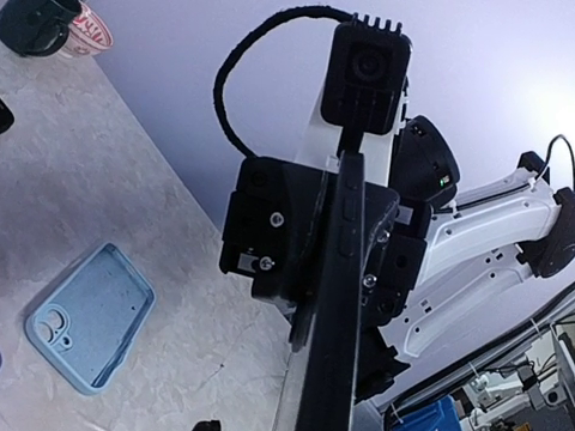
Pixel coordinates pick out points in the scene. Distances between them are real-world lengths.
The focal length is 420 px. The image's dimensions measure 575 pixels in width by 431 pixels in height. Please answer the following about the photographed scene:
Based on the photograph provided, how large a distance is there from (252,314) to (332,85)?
1.460ft

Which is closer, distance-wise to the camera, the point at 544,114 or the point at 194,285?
the point at 194,285

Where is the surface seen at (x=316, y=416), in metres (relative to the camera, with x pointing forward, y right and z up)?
(0.066, 0.005, -0.034)

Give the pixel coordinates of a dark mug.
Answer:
(40, 12)

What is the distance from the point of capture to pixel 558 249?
1.408ft

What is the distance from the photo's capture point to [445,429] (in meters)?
0.80

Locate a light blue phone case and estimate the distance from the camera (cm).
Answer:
(91, 315), 31.1 cm

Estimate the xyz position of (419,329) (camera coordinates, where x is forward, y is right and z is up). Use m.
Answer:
(0.507, 0.169, -0.144)

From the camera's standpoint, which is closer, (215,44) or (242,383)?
(242,383)

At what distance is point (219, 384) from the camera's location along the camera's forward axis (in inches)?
16.23

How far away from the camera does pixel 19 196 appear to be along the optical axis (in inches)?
12.36

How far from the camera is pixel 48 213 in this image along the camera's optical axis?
337 mm

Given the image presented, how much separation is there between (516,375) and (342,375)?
0.85 meters

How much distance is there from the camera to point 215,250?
60.5cm

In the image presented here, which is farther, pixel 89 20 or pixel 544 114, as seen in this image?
pixel 544 114

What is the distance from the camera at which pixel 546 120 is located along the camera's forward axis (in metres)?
0.62

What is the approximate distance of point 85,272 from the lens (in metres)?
0.33

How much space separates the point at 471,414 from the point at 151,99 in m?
1.32

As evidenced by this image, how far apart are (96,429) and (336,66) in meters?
0.27
